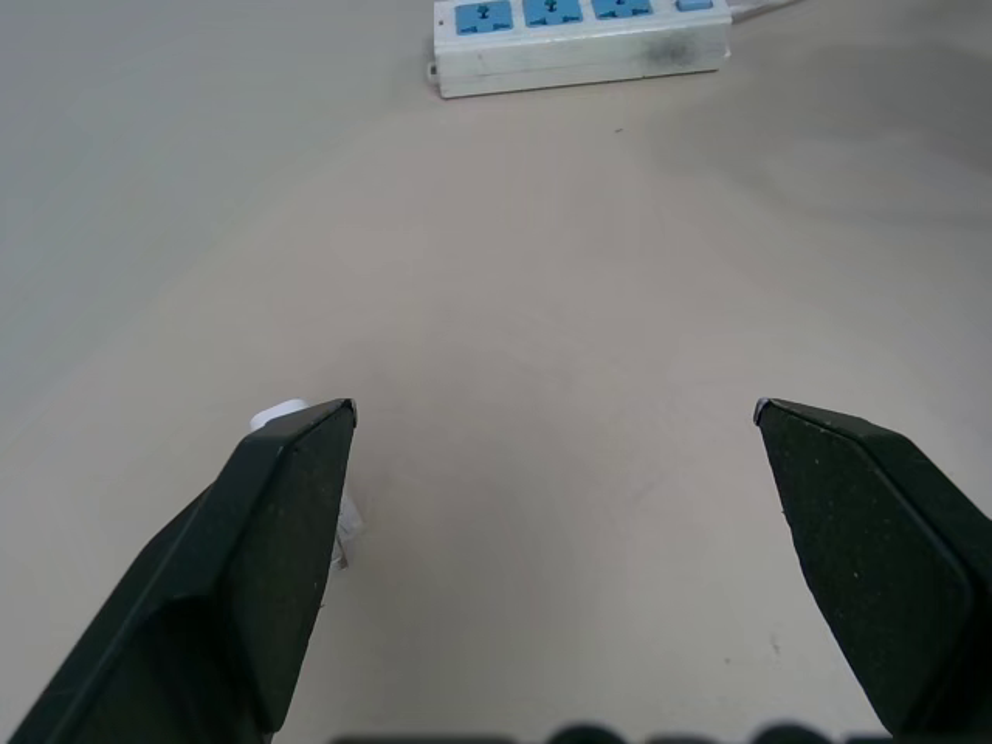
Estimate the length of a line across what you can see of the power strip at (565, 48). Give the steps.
Real span ≈ 16.3 cm
Endpoints: (434, 48), (727, 48)
Span in the image = 727 − 434 = 293 px
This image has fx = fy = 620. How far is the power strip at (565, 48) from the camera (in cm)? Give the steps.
Distance = focal length × real span ÷ span in the image = 620 × 16.3 ÷ 293 = 34.5 cm
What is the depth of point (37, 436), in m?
0.250
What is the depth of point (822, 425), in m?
0.082
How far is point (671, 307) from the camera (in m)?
0.263
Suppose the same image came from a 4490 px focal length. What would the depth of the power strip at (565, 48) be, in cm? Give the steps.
Distance = focal length × real span ÷ span in the image = 4490 × 16.3 ÷ 293 = 249.8 cm
